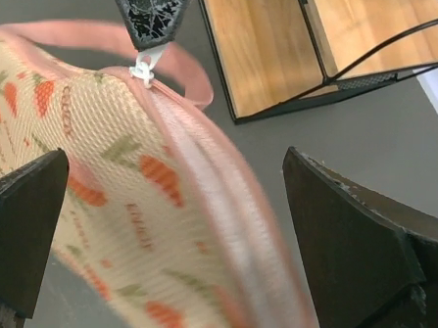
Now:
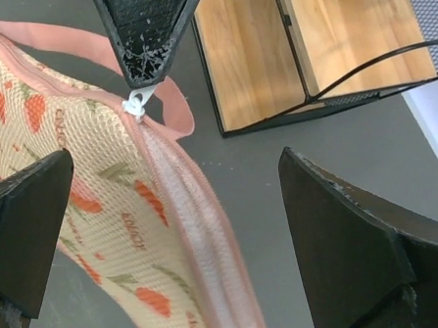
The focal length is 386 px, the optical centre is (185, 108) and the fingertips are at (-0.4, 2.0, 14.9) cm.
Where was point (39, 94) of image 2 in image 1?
[50, 80]
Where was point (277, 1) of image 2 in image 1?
out of view
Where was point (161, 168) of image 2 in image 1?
[174, 132]
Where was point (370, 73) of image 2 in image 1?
[390, 52]
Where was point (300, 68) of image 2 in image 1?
[317, 47]
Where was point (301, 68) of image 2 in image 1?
[318, 47]
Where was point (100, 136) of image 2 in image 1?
[105, 107]
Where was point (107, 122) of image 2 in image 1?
[113, 90]
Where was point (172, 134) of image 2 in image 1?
[186, 101]
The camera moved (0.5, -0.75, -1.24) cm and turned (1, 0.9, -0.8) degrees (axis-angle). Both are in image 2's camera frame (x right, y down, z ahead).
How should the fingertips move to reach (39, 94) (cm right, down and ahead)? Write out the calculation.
Same point in image 1: (50, 80)
Lens distortion: small
Without the rotation = (50, 80) rotated by (-1, -0.9, 0.8) degrees = (44, 85)
Parallax in y = 85 − 94 = -9 px, too small to triangulate
Depth ≈ 18.0 cm
Right of the camera = (x − centre x) × depth ÷ focal length = (39 − 185) × 18.0 ÷ 386 = -6.8 cm
Down from the camera = (y − centre y) × depth ÷ focal length = (94 − 108) × 18.0 ÷ 386 = -0.7 cm
From the fingertips = (right, down, depth) − fingertips = (-6.8, -0.7, 18.0) − (-0.4, 2.0, 14.9) = (-6.4, -2.7, 3.1) cm
Is that point where the fingertips would close? no
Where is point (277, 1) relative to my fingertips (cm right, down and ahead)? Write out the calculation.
Same point in image 1: out of view, so can't triangulate
Depth ≈ 33.0 cm
Right of the camera = (x − centre x) × depth ÷ focal length = (277 − 185) × 33.0 ÷ 386 = 7.9 cm
Down from the camera = (y − centre y) × depth ÷ focal length = (1 − 108) × 33.0 ÷ 386 = -9.1 cm
From the fingertips = (right, down, depth) − fingertips = (7.9, -9.1, 33.0) − (-0.4, 2.0, 14.9) = (8.3, -11.1, 18.1) cm
Is that point where the fingertips would close? no
